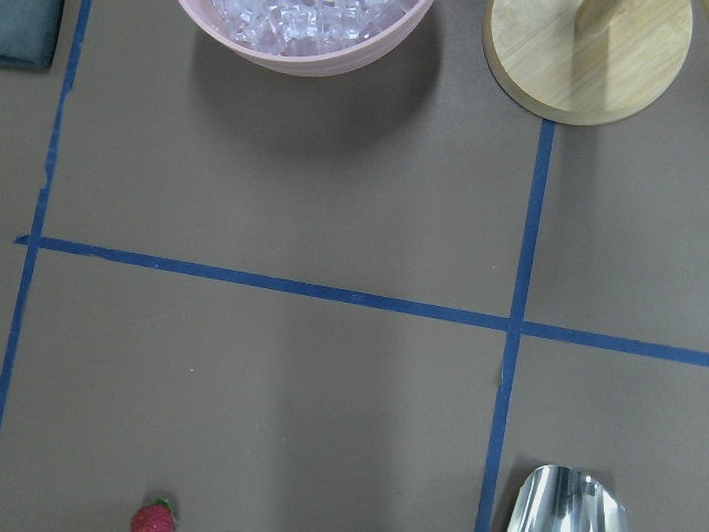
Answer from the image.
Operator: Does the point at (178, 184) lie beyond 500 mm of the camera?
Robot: no
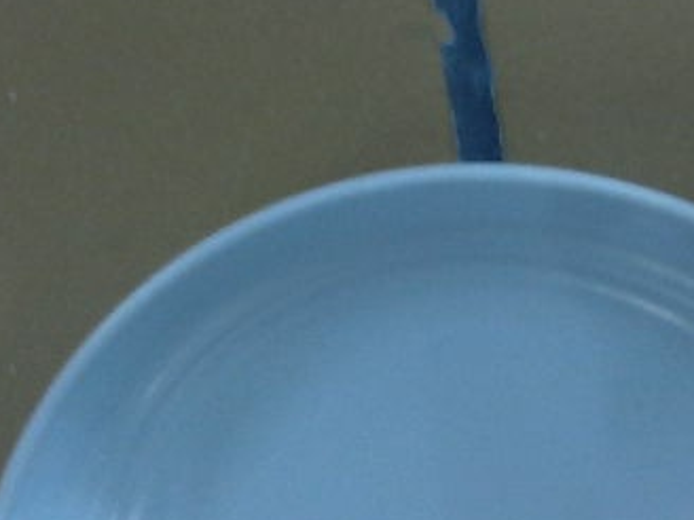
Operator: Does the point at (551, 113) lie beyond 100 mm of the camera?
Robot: yes
